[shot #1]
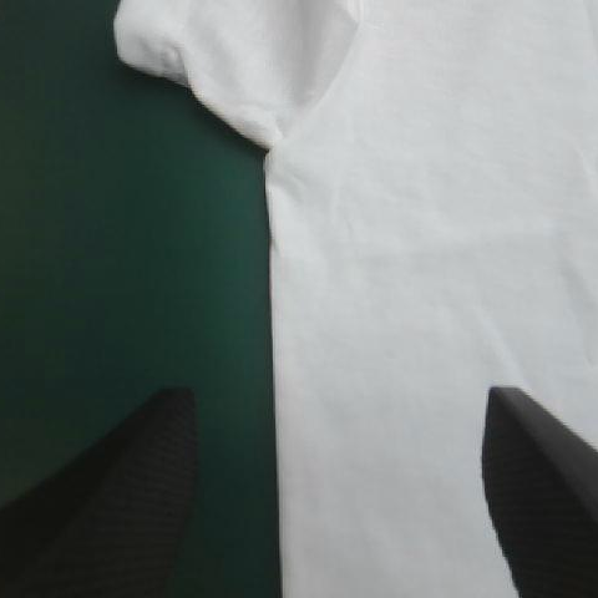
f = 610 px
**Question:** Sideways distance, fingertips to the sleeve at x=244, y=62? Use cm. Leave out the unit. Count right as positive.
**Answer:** -3.3

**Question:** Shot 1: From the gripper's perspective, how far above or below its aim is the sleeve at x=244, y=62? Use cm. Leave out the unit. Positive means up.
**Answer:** +6.3

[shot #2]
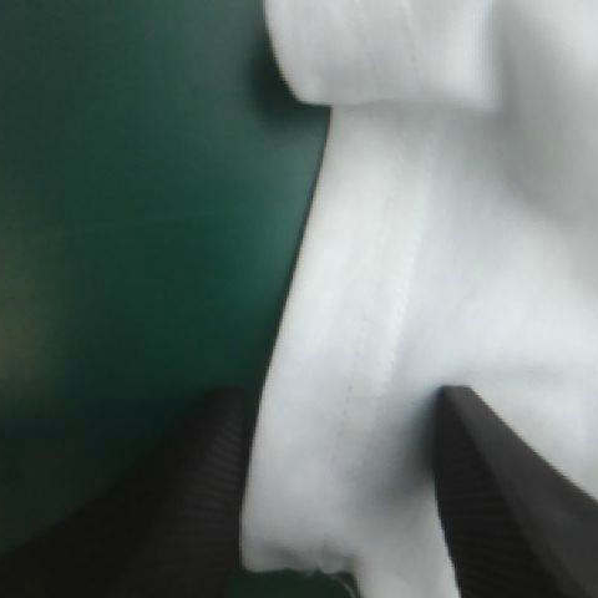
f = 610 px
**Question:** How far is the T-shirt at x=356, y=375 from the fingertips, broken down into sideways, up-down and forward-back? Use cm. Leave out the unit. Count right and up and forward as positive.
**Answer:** +0.2, +1.2, +0.0

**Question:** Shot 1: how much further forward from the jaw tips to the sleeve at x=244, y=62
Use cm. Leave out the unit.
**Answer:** 12.3

